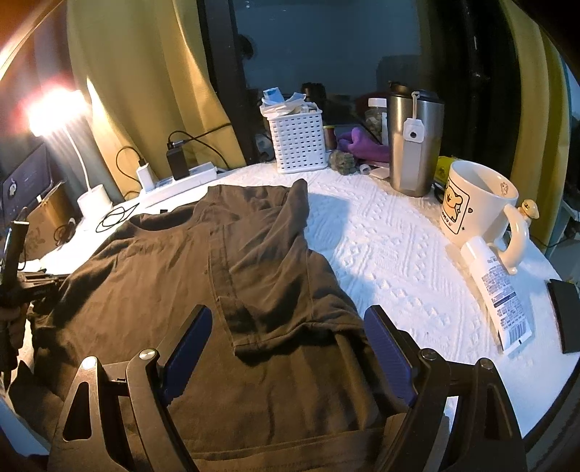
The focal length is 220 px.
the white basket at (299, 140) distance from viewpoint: 37 cm
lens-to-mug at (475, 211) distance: 17 cm
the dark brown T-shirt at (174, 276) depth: 24 cm
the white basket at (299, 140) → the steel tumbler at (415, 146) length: 21 cm
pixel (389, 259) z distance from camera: 22 cm
